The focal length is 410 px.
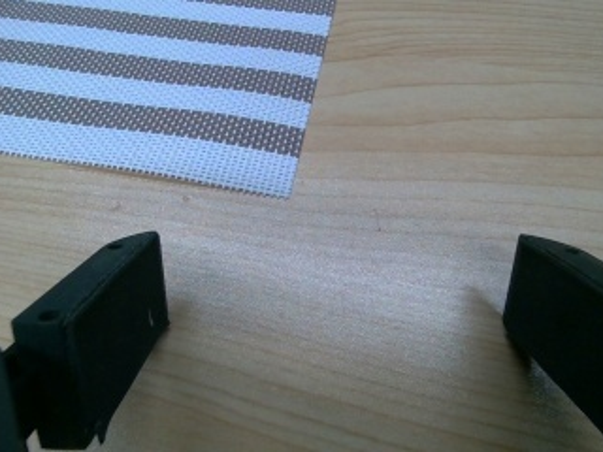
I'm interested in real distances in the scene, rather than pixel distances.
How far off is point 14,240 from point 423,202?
0.373 ft

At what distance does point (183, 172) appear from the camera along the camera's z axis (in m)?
0.12

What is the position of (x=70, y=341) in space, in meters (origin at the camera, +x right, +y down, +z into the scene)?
(-0.032, 0.016, 0.056)

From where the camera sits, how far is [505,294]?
104mm

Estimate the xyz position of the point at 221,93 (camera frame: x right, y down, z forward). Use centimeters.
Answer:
(-2.7, -4.4, 13.6)

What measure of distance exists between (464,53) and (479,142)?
41mm

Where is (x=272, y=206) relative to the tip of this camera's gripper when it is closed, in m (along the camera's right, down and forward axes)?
(-0.016, -0.012, 0.004)

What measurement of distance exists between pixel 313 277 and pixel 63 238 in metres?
0.07

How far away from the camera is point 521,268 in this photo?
0.270 feet

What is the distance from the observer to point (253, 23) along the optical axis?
6.03 inches

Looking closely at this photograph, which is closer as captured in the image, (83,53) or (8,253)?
(8,253)

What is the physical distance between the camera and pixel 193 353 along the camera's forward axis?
9.7cm

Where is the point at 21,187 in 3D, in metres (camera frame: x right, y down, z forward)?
(-0.082, -0.011, 0.119)

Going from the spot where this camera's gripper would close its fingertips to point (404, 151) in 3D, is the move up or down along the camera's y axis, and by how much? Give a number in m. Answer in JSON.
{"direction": "up", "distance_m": 0.029}

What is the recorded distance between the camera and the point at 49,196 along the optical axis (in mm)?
117

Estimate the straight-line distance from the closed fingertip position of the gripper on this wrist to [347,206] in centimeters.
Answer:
1.4

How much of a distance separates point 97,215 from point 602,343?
0.12 m

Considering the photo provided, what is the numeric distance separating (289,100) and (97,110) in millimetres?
63

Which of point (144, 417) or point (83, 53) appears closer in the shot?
point (144, 417)

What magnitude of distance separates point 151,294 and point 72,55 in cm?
11.2

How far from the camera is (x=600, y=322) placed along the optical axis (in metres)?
0.06

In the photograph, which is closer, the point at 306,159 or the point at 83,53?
the point at 306,159

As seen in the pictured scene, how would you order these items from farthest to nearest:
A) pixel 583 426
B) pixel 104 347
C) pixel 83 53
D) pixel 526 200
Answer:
pixel 83 53
pixel 526 200
pixel 583 426
pixel 104 347

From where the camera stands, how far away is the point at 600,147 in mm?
127

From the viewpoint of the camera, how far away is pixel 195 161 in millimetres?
123

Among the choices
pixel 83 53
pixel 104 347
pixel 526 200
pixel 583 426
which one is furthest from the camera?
pixel 83 53

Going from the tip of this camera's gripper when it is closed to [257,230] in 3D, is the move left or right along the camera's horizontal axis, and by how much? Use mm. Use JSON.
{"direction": "left", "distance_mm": 20}
